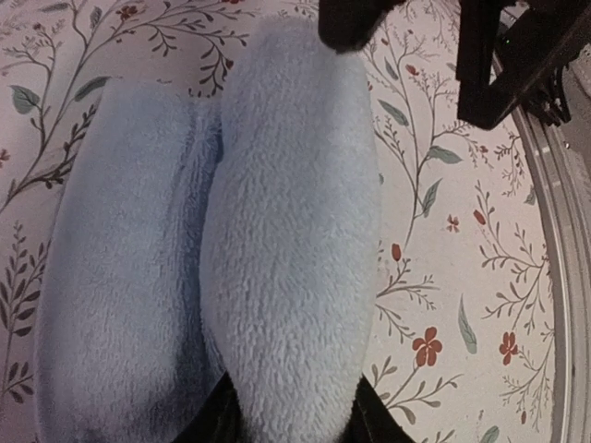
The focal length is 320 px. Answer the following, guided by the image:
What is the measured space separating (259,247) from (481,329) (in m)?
0.137

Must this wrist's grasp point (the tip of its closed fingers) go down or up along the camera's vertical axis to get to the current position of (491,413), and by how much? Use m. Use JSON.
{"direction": "down", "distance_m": 0.054}

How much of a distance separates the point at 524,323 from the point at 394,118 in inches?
5.90

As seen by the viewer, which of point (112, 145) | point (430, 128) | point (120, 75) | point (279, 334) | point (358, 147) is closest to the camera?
point (279, 334)

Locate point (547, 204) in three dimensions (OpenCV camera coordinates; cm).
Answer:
(20.4, -1.0, 19.6)

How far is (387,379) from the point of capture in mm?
118

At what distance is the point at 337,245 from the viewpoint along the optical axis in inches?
2.92

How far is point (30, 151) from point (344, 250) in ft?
0.485

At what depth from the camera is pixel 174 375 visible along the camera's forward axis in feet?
0.288

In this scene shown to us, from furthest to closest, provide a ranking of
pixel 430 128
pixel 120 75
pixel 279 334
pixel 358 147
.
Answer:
pixel 430 128 > pixel 120 75 > pixel 358 147 > pixel 279 334

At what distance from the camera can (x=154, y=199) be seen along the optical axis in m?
0.109

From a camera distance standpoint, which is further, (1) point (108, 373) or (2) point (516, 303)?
(2) point (516, 303)

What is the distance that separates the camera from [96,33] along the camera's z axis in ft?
0.481

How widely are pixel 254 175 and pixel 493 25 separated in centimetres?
10.7

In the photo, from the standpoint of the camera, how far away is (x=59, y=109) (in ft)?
0.406

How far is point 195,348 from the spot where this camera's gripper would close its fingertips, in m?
0.034

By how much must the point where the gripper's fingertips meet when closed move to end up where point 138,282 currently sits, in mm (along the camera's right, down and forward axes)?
(-52, -30, 2)

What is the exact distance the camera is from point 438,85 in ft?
0.678

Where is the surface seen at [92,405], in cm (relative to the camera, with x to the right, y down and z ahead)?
(-6.4, 6.0, 7.4)

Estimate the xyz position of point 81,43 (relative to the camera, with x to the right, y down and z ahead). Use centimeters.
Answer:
(-12.8, -10.5, 14.1)

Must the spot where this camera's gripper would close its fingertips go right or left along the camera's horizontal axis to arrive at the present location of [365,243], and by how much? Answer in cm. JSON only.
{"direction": "right", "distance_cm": 1.8}

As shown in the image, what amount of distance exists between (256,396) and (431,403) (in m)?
0.102

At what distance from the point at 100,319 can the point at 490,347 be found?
7.11 inches

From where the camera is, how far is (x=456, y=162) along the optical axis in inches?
7.01

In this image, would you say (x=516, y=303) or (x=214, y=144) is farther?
(x=516, y=303)

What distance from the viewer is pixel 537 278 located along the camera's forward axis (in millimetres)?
165

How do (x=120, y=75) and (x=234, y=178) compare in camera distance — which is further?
(x=120, y=75)
